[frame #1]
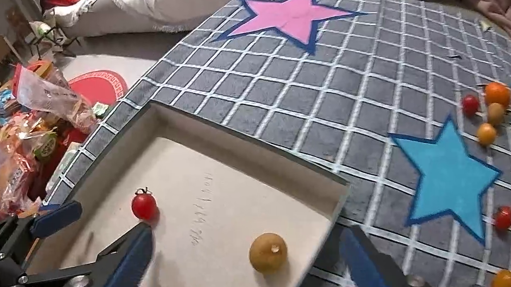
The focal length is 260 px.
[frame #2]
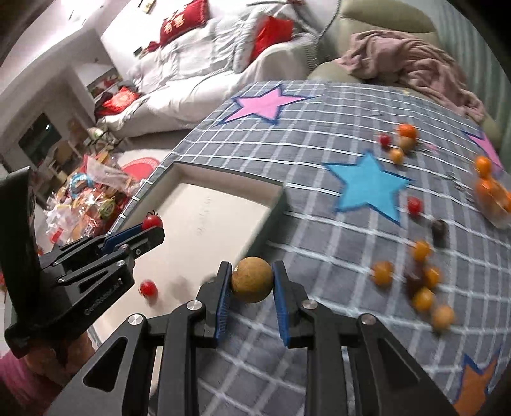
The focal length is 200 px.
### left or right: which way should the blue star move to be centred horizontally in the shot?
left

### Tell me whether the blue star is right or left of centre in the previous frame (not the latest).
right

